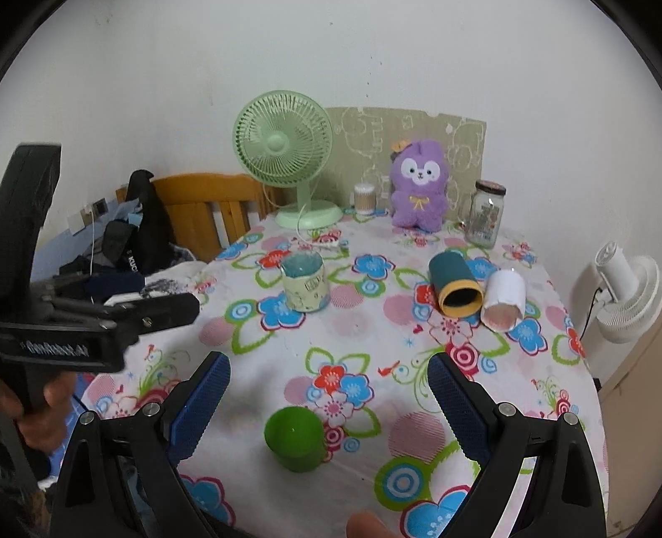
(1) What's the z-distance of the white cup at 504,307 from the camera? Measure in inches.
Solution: 11.3 in.
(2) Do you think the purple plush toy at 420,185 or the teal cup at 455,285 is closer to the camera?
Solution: The teal cup.
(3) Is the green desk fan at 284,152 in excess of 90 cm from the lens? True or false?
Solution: False.
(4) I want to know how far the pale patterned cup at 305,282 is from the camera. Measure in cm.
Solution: 32.5 cm.
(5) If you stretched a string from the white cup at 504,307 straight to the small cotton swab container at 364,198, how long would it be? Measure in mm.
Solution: 445 mm.
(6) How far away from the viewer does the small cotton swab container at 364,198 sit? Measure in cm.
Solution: 63.9 cm.
